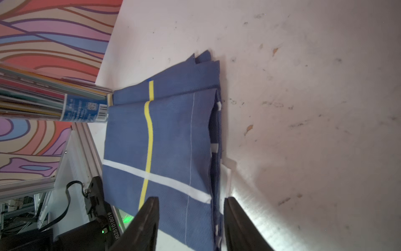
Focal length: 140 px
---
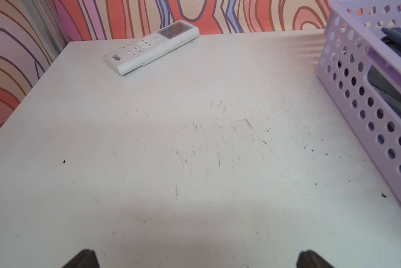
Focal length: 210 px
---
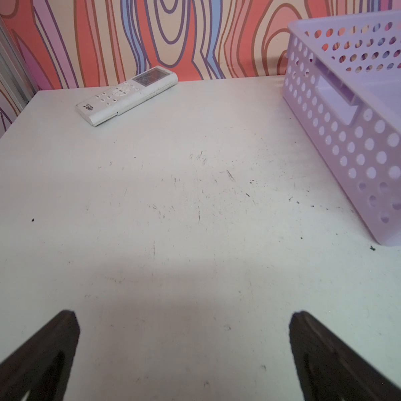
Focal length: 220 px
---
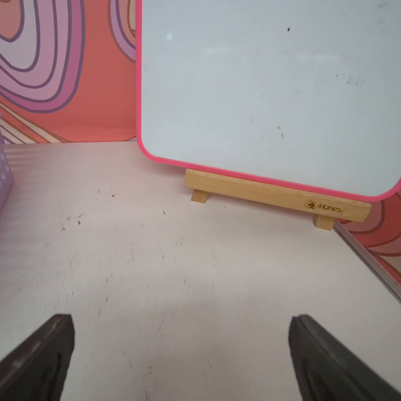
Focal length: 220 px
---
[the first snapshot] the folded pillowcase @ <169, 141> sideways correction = 3.1 cm to the left
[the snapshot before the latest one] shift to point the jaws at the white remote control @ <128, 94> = 8.0 cm to the left, then 6.5 cm up
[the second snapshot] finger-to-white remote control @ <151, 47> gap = 31.4 cm
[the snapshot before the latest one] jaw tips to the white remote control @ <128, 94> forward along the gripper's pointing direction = 30.1 cm
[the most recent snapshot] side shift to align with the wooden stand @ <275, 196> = 9.8 cm to the right
